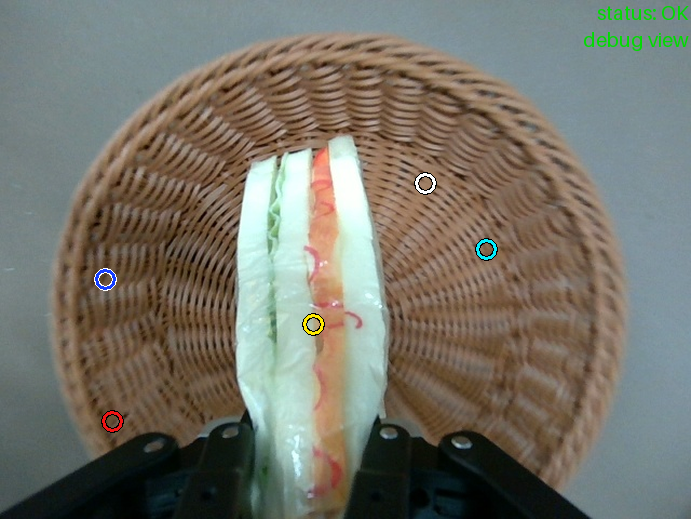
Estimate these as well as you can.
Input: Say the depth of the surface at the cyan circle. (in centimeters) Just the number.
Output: 24.6
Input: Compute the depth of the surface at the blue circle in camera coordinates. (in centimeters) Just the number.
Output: 22.6
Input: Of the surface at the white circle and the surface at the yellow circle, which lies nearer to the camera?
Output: surface at the yellow circle
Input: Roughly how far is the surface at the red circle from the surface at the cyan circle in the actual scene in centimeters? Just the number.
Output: 23.3
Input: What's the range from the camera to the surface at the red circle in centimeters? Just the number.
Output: 23.1
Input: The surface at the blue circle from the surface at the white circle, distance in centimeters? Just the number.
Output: 18.6
